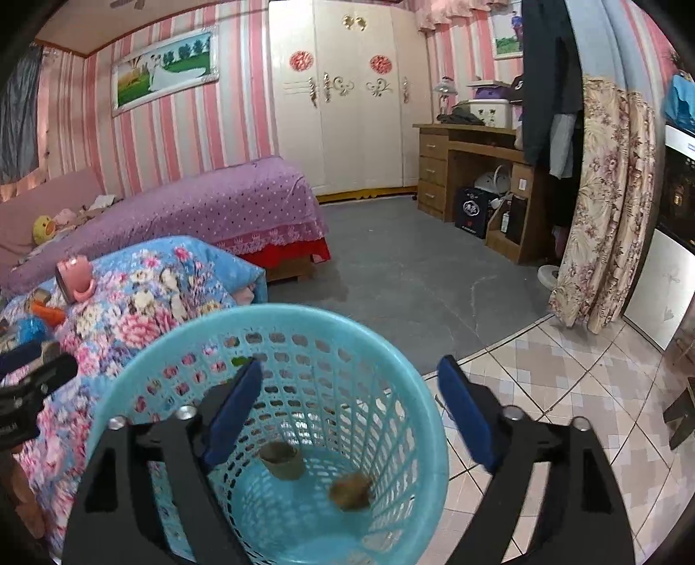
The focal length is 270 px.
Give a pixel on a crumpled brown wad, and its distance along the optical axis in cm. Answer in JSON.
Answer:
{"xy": [350, 491], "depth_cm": 25.7}

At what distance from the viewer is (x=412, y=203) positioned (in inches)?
90.86

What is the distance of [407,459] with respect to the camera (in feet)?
0.47

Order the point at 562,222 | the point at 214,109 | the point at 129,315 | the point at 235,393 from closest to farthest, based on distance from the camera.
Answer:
the point at 235,393 → the point at 129,315 → the point at 562,222 → the point at 214,109

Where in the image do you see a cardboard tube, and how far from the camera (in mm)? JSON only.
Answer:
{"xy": [281, 459], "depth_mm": 273}

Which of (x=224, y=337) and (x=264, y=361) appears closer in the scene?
(x=224, y=337)

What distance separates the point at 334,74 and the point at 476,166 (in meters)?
1.47

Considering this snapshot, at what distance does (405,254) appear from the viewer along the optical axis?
4.707 ft

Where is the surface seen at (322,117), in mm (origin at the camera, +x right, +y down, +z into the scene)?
(-229, -1473, 2009)

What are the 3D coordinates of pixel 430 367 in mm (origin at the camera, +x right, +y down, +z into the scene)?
(254, 251, 774)

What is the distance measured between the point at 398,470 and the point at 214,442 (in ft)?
0.51

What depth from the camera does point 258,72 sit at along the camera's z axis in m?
2.04

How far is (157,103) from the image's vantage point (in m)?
1.79

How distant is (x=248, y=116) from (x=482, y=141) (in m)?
2.28

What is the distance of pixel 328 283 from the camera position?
122.6 cm

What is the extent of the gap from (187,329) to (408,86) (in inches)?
110.91

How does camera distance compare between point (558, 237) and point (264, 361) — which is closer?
point (264, 361)

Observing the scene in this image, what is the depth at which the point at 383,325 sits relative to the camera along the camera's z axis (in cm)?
95.9

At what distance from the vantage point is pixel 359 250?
1.52m

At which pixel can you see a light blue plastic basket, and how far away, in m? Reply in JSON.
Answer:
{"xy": [391, 352], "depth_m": 0.175}
